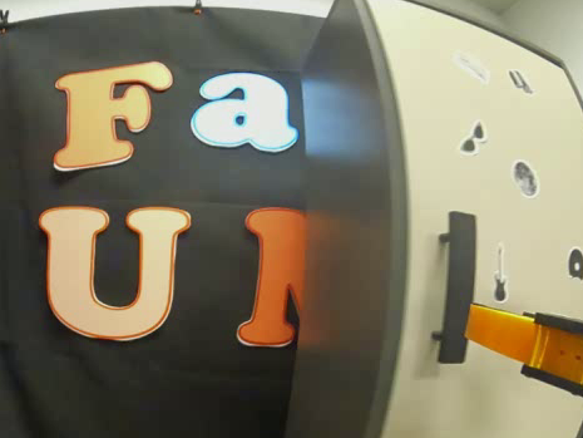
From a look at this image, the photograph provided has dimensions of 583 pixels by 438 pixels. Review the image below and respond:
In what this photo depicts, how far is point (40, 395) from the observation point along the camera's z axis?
65.5cm

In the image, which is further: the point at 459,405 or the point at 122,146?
the point at 122,146

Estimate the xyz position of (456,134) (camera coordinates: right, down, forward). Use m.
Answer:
(0.185, -0.109, 0.401)

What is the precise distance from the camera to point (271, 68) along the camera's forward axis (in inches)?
37.89

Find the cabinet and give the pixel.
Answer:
(485, 162)

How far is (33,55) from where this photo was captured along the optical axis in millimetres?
822

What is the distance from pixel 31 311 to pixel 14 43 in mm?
850

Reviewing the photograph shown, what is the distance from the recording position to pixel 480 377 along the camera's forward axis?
0.36m

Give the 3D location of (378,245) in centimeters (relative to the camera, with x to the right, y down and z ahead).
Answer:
(9.1, 2.7, 40.8)

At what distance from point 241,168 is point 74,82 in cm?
48.1

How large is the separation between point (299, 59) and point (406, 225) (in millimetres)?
780

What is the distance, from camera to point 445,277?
0.36 meters

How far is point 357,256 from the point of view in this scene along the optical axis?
46.0cm

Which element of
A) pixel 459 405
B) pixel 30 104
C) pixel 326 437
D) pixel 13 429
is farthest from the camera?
pixel 30 104

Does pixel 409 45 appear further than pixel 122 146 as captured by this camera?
No

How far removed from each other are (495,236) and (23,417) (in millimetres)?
1013

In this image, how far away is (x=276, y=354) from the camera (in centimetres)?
77.9

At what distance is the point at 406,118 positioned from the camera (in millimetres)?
392

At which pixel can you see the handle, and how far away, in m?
[456, 288], 0.331 m
